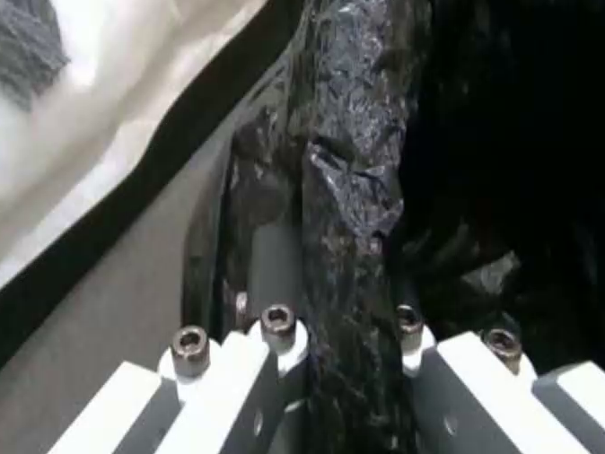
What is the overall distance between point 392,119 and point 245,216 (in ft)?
0.16

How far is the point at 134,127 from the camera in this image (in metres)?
0.30

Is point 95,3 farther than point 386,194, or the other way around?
point 95,3

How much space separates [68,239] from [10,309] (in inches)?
2.05

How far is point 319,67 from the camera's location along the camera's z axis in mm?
113

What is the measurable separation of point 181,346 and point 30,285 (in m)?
0.27

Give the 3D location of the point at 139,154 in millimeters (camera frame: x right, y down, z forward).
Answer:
(-120, -40, 314)

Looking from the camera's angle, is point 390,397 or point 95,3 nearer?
point 390,397

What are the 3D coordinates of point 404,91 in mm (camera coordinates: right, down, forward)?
(25, -25, 110)

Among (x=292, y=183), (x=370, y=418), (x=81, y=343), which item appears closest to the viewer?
(x=370, y=418)

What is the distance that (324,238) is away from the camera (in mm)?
98

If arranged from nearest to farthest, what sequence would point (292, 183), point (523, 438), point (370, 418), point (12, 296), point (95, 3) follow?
1. point (523, 438)
2. point (370, 418)
3. point (292, 183)
4. point (95, 3)
5. point (12, 296)

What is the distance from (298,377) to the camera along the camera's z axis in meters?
0.10

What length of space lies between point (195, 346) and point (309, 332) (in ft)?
0.08

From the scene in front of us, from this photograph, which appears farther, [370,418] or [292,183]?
[292,183]

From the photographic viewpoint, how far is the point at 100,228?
13.79 inches

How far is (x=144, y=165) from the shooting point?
37.5 cm

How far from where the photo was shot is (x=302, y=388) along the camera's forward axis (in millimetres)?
100

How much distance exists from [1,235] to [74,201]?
4.9 cm

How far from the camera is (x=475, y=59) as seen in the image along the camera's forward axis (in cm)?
18.0

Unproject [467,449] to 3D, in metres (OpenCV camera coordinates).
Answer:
(0.030, 0.031, 0.083)

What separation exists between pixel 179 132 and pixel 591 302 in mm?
330

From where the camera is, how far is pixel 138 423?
77 millimetres
